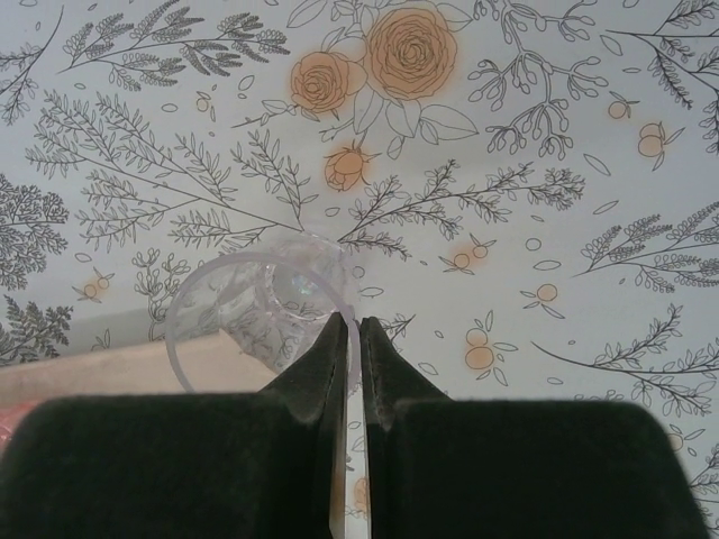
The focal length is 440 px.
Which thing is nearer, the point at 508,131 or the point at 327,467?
the point at 327,467

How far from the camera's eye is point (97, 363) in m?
0.229

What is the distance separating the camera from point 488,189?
193 mm

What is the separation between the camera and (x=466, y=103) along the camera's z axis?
0.620 ft

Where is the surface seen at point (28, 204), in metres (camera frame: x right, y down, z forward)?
(-0.172, -0.032, 0.225)

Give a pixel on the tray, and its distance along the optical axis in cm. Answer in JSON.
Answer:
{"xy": [101, 365], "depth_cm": 22.9}

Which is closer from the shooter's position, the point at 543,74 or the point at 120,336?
the point at 543,74

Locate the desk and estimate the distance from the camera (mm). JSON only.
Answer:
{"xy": [539, 168], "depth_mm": 189}

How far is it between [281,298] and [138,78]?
12.4 cm

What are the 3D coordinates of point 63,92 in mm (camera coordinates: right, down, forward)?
(-146, -86, 213)

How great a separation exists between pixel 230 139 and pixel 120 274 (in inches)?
3.55

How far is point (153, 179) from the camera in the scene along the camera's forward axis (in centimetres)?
21.4

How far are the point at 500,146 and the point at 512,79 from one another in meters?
0.028

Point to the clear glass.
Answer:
(242, 303)

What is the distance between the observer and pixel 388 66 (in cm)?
19.1

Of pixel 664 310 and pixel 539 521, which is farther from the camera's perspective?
pixel 664 310

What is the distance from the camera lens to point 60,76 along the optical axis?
21.2 cm

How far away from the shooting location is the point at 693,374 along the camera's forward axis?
0.193 meters

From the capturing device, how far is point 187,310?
223 mm

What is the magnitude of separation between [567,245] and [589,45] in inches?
3.24
